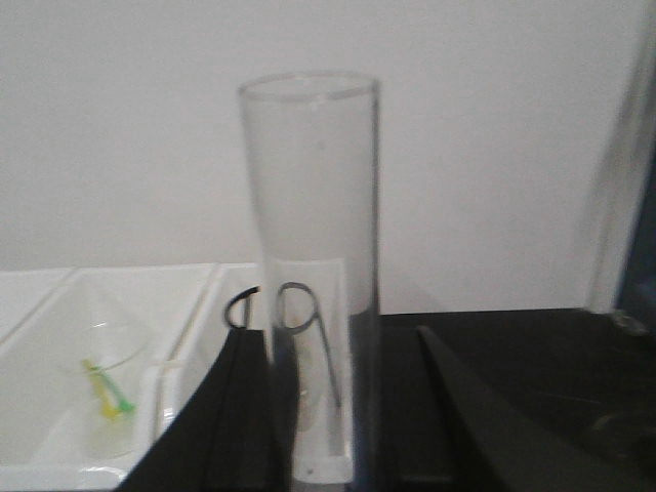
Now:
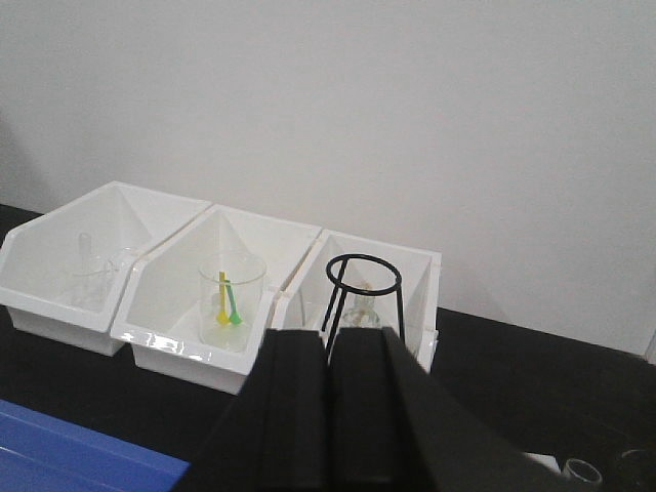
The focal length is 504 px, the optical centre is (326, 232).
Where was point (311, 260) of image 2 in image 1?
[208, 308]
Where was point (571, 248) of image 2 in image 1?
[486, 216]
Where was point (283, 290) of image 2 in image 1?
[170, 359]
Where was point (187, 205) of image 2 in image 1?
[37, 281]
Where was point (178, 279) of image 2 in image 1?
[39, 379]
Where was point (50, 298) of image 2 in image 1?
out of view
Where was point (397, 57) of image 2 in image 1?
[246, 49]
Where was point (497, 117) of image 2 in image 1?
[374, 93]
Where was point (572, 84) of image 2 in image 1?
[442, 40]
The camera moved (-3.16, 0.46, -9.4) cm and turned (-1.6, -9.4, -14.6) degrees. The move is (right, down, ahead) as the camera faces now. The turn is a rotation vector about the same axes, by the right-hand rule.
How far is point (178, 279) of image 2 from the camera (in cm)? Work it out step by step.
Same point in image 1: (39, 379)
Lens distortion: small
Without the rotation = (39, 379) rotated by (1.6, 9.4, 14.6) degrees = (118, 293)
Shift in x = 118 - 178 = -60 px
Pixels from centre = 118 - 326 = -208 px
Depth = (focal length * move right - pixels from centre * move ahead) / shift = (504 * (-3.16) - (-208) * (-9.4)) / (-60) = (-1592.64 - 1955.2) / (-60) = -3547.84 / (-60) = 59.1 cm
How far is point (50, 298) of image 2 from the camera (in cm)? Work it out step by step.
Same point in image 1: out of view, so can't triangulate
Depth by eye ≈ 61.2 cm
